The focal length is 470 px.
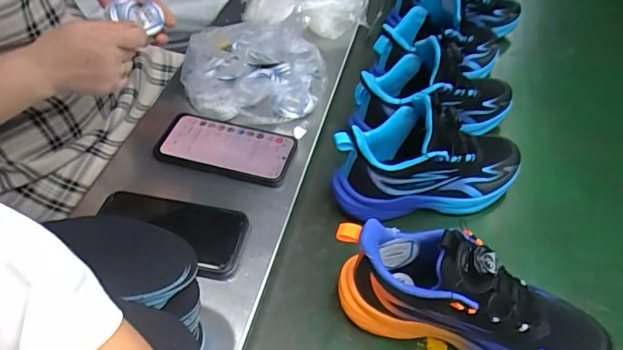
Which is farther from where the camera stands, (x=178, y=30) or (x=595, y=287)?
(x=178, y=30)

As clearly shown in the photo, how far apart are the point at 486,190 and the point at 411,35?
28.7 cm

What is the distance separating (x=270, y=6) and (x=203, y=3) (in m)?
0.271

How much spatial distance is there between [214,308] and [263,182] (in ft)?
0.540

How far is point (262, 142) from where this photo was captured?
1.978 feet

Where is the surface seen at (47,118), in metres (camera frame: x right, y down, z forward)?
(-0.340, -0.073, 0.609)

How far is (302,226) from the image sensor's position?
1.813 feet

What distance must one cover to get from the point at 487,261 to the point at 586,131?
0.426 m

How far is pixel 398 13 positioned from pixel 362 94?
0.295 m

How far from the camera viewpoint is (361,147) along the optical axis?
1.632 feet

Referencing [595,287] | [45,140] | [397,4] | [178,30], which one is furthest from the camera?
[178,30]

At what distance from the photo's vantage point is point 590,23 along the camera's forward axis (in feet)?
2.943

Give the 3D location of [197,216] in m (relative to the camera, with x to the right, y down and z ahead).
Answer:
(-0.126, 0.046, 0.527)

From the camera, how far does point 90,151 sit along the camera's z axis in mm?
658

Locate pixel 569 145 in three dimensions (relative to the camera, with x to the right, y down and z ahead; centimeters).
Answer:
(36.4, -4.2, 66.9)

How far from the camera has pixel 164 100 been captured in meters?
0.687

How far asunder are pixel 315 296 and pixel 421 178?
0.173 metres

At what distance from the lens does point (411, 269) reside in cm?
47.3

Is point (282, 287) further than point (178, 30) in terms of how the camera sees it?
No

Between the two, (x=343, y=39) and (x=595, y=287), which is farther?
(x=343, y=39)

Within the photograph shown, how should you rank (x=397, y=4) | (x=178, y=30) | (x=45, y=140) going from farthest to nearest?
(x=178, y=30), (x=397, y=4), (x=45, y=140)

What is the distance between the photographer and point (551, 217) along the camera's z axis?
0.577 m

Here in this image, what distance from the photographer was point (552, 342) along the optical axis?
1.359 feet
